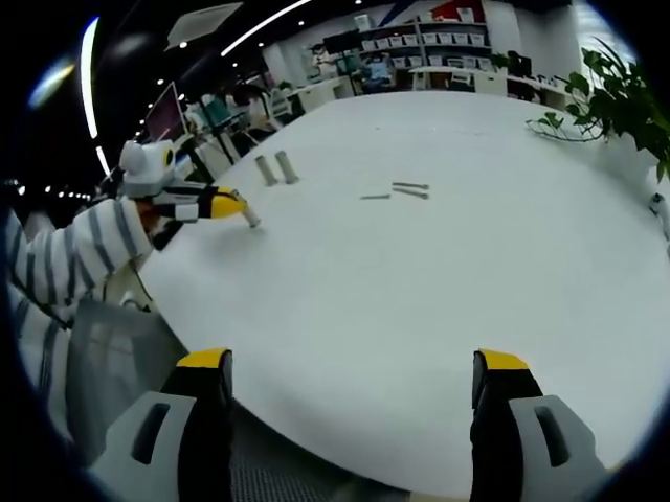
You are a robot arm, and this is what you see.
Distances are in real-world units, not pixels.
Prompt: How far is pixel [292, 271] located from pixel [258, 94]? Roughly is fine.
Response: about 233 centimeters

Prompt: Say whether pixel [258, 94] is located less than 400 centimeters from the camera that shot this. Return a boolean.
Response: true

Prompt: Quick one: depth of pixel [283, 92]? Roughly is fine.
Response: about 285 centimeters

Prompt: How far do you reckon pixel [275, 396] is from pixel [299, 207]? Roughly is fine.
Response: about 26 centimeters

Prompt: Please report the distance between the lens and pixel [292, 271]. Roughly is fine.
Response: about 25 centimeters

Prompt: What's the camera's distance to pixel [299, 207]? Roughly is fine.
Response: about 33 centimeters

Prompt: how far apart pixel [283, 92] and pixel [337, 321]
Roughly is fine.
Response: about 398 centimeters

